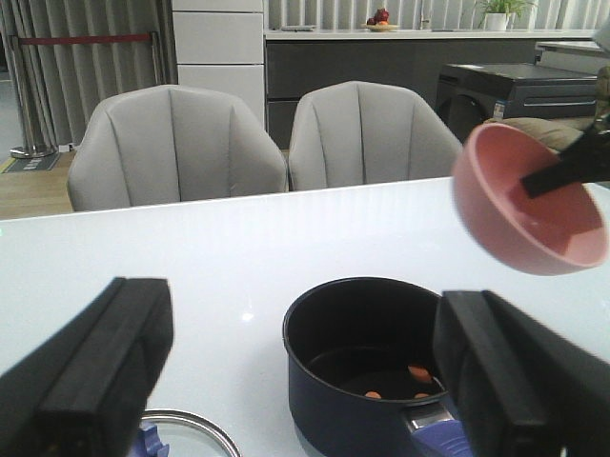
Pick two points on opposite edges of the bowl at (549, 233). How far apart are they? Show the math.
True size ≈ 12.2 cm
Edges: (466, 142), (580, 270)
Apparent size = √((580 − 466)² + (270 − 142)²) = 171 px
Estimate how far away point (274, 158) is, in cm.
113.1
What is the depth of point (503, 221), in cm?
32.5
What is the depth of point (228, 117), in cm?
115.9
